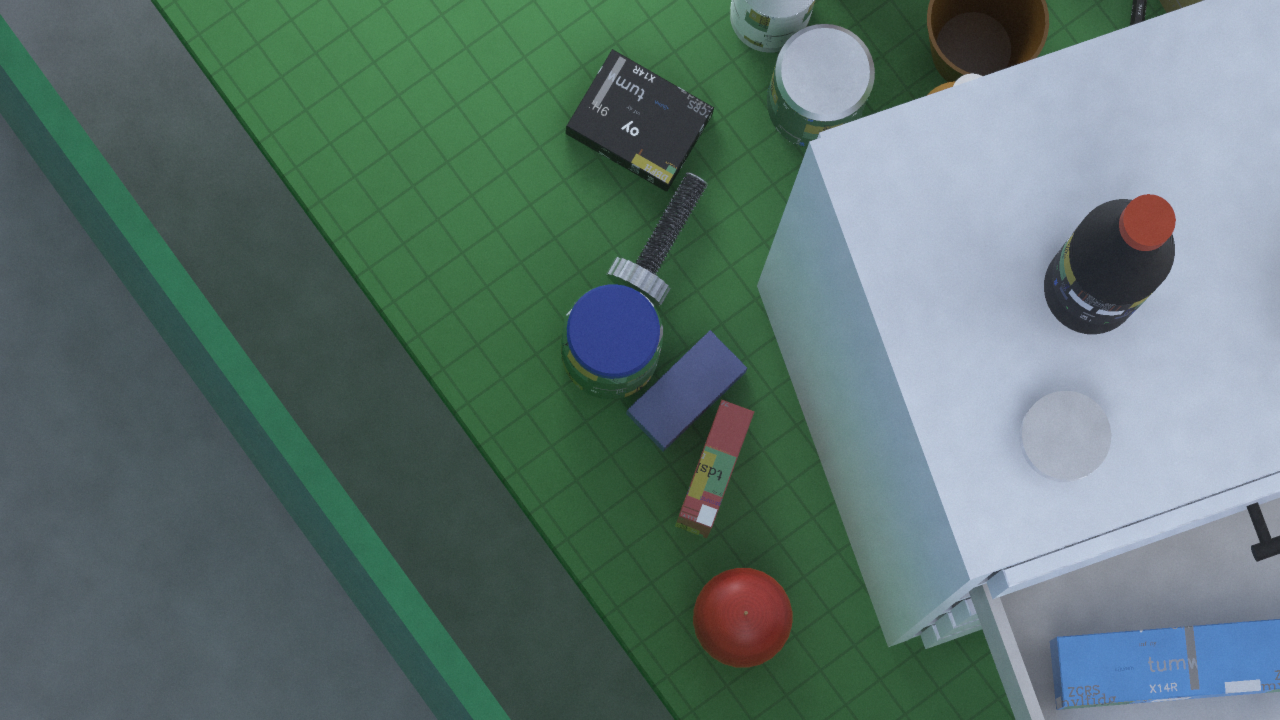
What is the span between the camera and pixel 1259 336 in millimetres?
2497

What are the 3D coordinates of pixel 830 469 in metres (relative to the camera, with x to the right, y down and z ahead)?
(0.143, 0.082, 2.982)

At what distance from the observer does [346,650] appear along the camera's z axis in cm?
364.6

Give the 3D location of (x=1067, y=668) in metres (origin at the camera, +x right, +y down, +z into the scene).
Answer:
(0.283, 0.204, 2.633)

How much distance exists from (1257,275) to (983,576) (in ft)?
0.842

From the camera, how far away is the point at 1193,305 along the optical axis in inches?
98.36

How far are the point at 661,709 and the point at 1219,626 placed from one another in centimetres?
108.0

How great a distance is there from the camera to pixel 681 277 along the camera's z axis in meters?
3.044

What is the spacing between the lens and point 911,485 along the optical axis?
2.582 meters

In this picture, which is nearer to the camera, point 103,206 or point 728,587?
point 103,206

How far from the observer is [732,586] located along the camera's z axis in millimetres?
2947

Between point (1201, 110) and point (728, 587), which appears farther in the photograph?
point (728, 587)

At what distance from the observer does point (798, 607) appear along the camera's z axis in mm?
3009

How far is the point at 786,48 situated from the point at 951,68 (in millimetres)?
126

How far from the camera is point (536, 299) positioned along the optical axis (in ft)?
9.965

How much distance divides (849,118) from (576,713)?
866 mm

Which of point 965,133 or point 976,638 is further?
point 976,638
